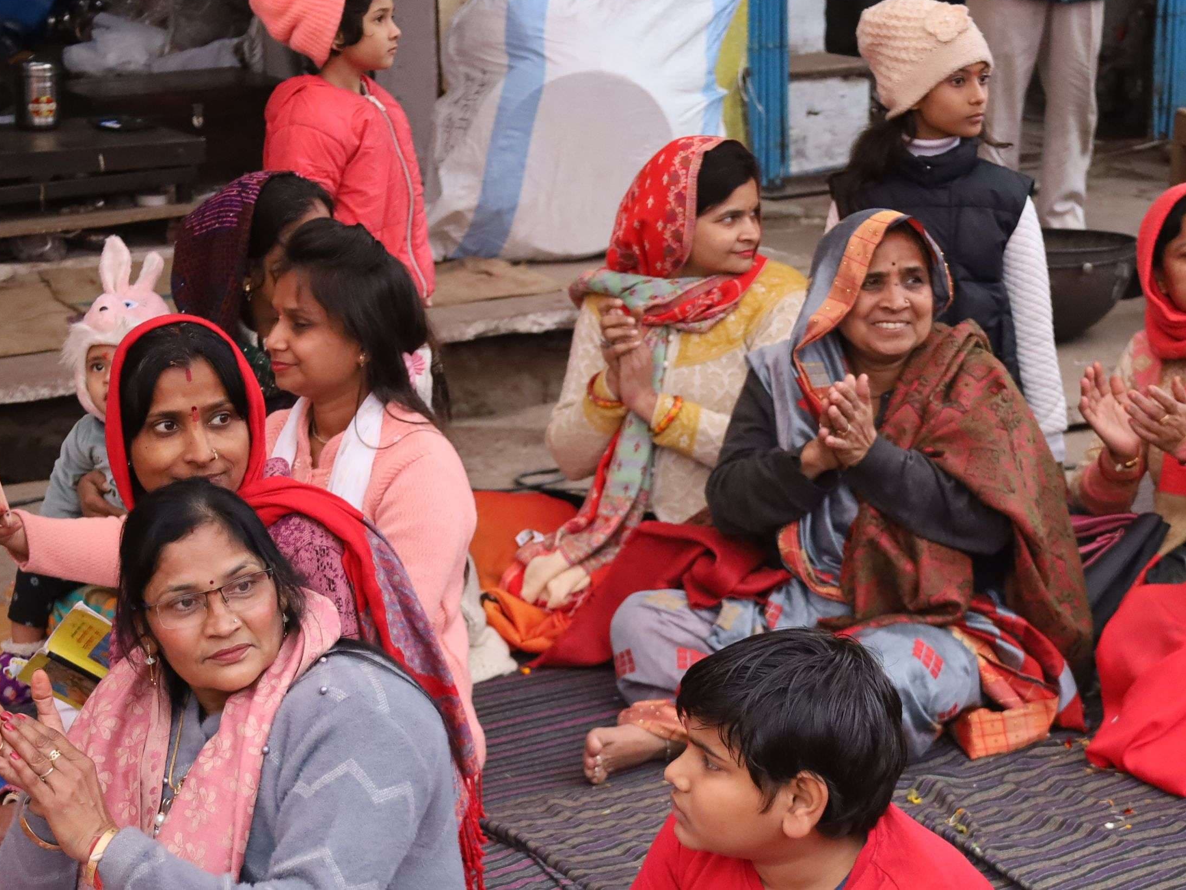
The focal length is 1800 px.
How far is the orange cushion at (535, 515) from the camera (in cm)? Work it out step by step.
Edge pixels: (475, 508), (577, 508)
True size ≈ 26.6 cm
Size in the image = 577 − 475 = 102 px
Depth = focal length × true size ÷ size in the image = 1800 × 26.6 ÷ 102 = 469.4 cm
